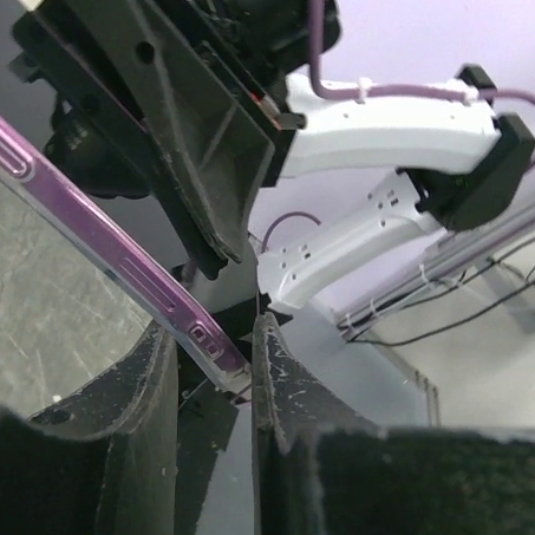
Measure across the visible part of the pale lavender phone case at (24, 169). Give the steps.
Actual size ≈ 1.0 cm
Endpoints: (8, 187), (39, 153)
Size in pixels = √((39 − 8)² + (187 − 153)²) = 46 px
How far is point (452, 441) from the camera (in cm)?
3.4
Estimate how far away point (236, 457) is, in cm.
60.6
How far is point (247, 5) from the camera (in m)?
0.262
